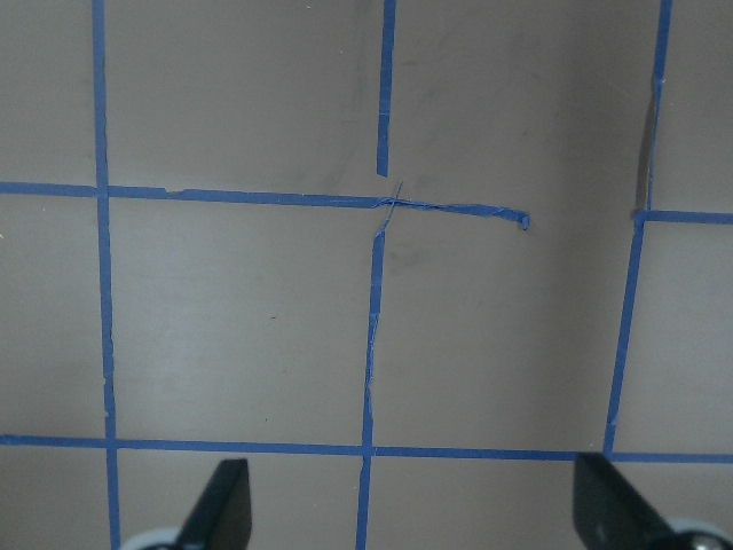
Tell me how far into the scene the surface at (540, 136) sits, measured from the camera.
A: 18.4 in
B: 30.1 in
C: 6.9 in
D: 11.3 in
Answer:
A
How far is the surface at (632, 342) from me, looking through this camera?
A: 120.4 in
B: 66.0 in
C: 19.9 in
D: 36.2 in
Answer:
C
the depth at the surface at (282, 222)?
A: 12.3 in
B: 18.7 in
Answer:
B
camera to the surface at (393, 429) distance pls
A: 7.8 in
B: 12.6 in
C: 20.2 in
D: 32.6 in
Answer:
C
which one is more distant the surface at (459, 39) or the surface at (397, 465)
A: the surface at (459, 39)
B: the surface at (397, 465)
Answer:
B
For this image, is the surface at (335, 155) less than 40 in away from the camera?
A: Yes
B: No
Answer:
A
